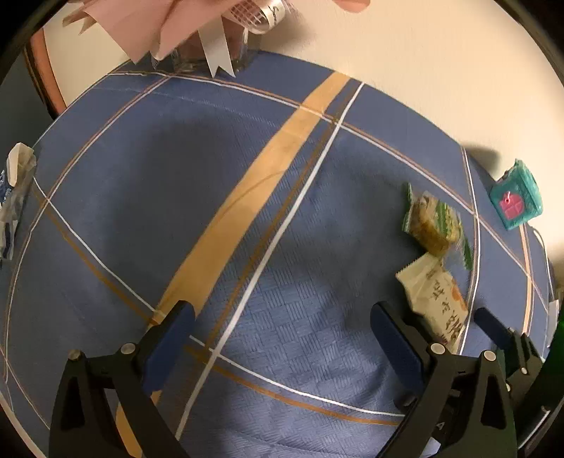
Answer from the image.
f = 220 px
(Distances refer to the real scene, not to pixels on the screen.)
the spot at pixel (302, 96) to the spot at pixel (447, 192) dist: 7.7 in
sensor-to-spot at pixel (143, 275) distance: 4.7 in
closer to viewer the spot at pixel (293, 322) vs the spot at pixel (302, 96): the spot at pixel (293, 322)
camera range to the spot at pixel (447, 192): 7.3 in
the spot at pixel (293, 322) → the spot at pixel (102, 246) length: 5.8 in
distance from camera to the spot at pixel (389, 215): 6.3 in
